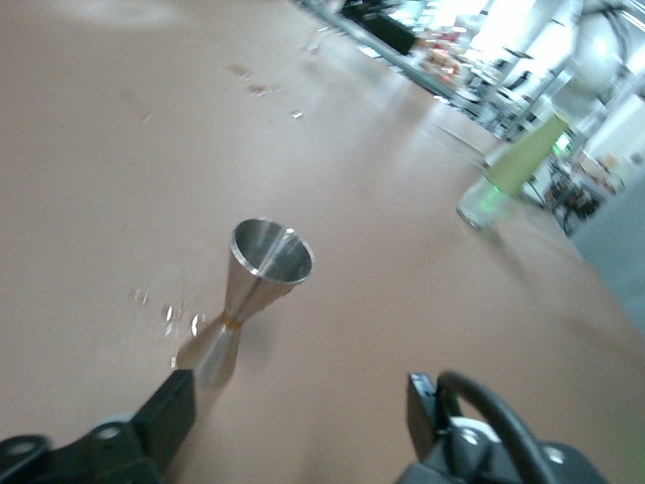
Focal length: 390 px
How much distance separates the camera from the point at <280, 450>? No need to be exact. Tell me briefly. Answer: The camera is 254 mm from the point at <280, 450>.
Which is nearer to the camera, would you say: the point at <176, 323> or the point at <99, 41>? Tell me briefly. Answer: The point at <176, 323> is closest.
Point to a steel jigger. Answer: <264, 280>
